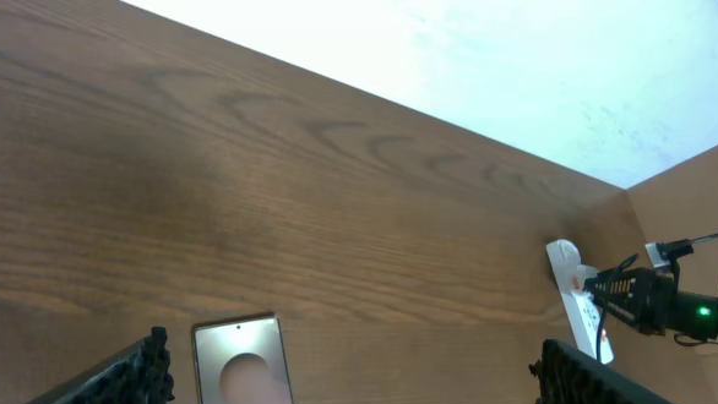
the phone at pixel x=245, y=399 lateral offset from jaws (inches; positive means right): -4.0
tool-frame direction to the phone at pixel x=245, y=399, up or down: down
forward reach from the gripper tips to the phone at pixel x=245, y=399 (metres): 0.167
